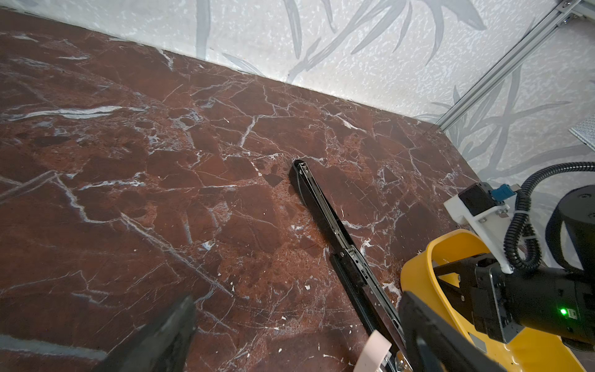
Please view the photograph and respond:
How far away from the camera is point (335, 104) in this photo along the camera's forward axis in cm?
52.6

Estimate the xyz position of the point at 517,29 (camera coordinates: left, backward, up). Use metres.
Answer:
(-0.597, -0.562, 0.392)

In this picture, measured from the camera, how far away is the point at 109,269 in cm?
19.0

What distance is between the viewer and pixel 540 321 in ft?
0.633

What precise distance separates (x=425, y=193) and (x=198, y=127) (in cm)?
46.5

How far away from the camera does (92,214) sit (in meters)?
0.208

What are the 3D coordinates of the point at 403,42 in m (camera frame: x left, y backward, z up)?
(-0.270, -0.524, 0.335)

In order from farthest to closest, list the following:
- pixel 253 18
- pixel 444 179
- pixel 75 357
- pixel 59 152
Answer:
pixel 444 179 > pixel 253 18 > pixel 59 152 > pixel 75 357

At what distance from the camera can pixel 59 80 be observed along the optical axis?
10.83 inches

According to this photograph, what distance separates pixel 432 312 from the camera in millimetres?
78

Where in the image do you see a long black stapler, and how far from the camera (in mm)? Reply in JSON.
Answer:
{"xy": [324, 209], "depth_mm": 290}

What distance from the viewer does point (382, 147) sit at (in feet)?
1.634

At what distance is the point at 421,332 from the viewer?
77 mm

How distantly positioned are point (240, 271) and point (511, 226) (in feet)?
0.949

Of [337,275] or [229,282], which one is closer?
[229,282]

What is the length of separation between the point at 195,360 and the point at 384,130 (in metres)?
0.556

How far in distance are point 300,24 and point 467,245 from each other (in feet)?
1.638

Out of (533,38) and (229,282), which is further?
(533,38)
